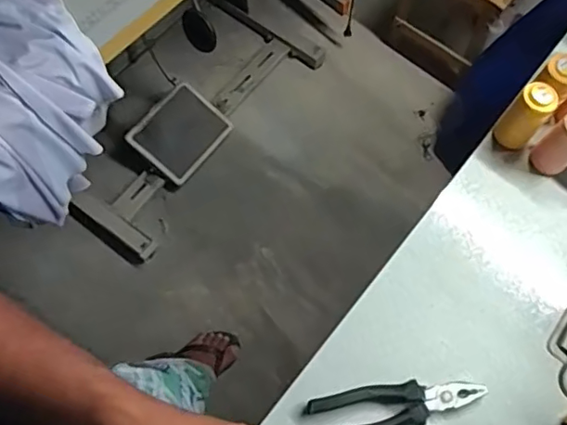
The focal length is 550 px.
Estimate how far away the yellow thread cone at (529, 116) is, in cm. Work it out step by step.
Endpoints: (550, 85), (500, 149)
Actual size ~ 10.8 cm
Apparent size = sqrt((550 - 500)**2 + (149 - 85)**2) = 81 px
Depth = focal length * actual size / apparent size = 550 * 10.8 / 81 = 73.3 cm
